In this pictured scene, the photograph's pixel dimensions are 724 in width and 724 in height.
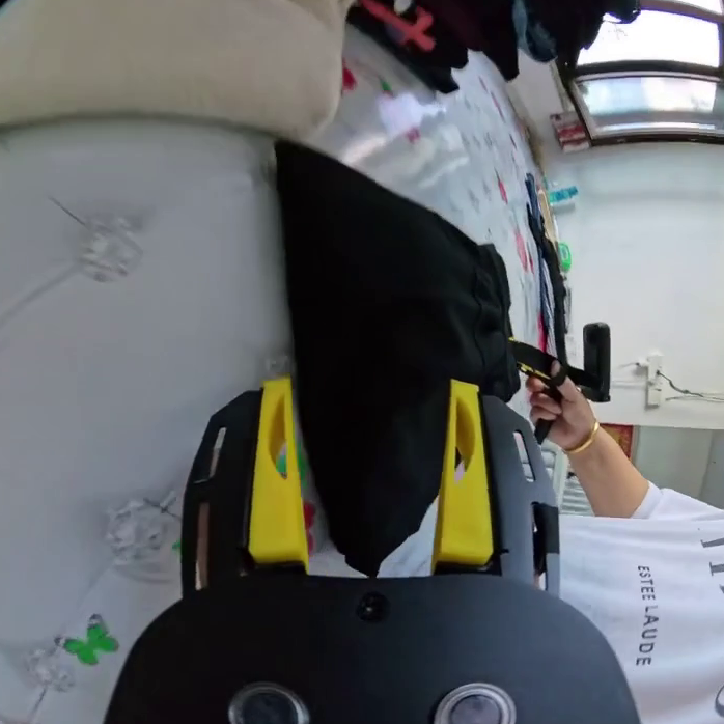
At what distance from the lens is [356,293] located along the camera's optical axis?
6.05 inches

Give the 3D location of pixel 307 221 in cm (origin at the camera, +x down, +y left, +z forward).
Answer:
(-7.7, 3.0, 15.0)

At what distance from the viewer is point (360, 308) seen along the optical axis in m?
0.155

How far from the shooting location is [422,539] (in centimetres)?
25.4

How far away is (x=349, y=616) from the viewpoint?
4.1 centimetres

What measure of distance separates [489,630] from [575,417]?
411 mm

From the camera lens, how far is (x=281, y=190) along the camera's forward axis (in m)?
0.152

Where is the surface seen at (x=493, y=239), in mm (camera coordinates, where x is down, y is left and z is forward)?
(-213, -220, 445)

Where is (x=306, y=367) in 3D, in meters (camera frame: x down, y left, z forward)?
(0.003, 0.030, 0.158)

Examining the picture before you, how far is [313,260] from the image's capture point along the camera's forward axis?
152 mm

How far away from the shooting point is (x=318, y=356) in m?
0.157

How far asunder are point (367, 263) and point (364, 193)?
0.048 meters

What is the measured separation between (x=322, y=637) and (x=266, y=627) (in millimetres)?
11

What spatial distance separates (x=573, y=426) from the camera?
34.6 cm

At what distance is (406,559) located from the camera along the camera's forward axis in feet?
0.767

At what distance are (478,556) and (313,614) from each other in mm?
40
